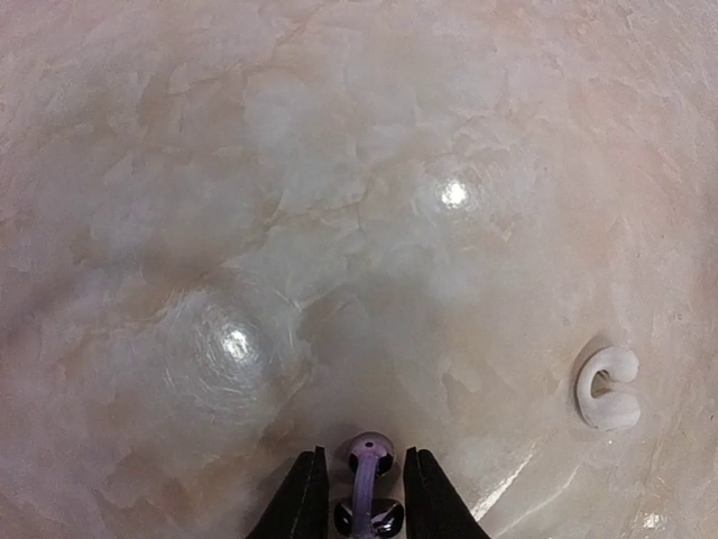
sensor-to-white earbud distance: 4 inches
L/R of the white earbud w.r.t. gripper: right
